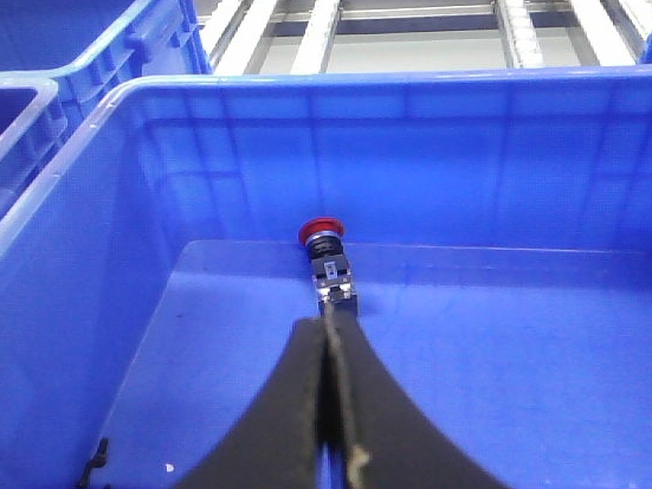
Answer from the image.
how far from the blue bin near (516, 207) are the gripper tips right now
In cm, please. 37.6 centimeters
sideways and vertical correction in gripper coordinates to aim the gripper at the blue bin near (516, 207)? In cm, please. right 15.2 centimeters, then down 9.6 centimeters
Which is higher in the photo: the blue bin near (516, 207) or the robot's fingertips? the blue bin near (516, 207)
